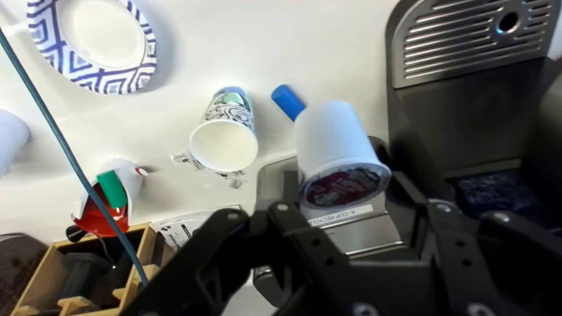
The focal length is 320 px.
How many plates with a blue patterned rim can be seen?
One
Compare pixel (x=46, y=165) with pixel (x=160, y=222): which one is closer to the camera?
pixel (x=46, y=165)
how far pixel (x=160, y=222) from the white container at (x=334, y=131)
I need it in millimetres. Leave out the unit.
640
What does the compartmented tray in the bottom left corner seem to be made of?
Light-coloured wood
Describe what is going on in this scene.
A black gripper is reaching in from the bottom of the view over a white surface, holding a white cup-shaped item with a dark reddish end. Around it are a patterned paper cup, a plate with a blue design on its rim and a small blue cylinder. A black and grey appliance with a slotted grille is on the right, and a wooden tray is at the bottom left.
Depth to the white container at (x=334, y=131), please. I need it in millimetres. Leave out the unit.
156
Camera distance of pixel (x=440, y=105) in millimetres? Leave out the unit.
408
